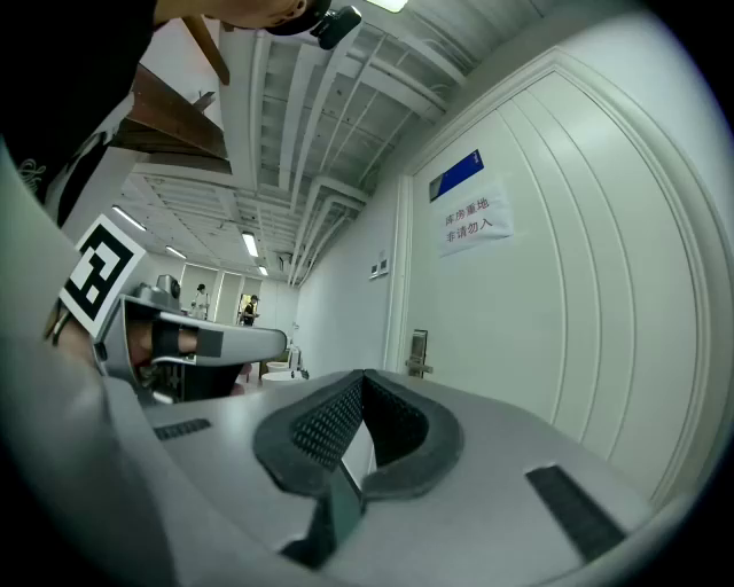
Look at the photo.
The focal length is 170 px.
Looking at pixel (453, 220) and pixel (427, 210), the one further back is pixel (427, 210).
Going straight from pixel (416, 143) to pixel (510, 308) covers 113.4 cm.
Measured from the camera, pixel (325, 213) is 174.5 cm away.
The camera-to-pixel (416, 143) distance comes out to 91.2 cm.
